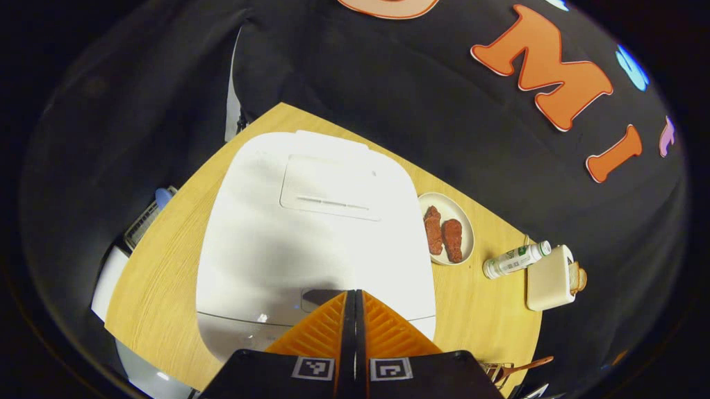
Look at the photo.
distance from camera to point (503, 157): 53.5 centimetres
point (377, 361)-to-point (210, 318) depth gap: 5.9 centimetres
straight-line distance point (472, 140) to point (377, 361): 64.3 centimetres
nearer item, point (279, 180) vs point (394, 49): point (279, 180)
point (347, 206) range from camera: 23.7 centimetres
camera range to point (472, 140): 55.0 centimetres
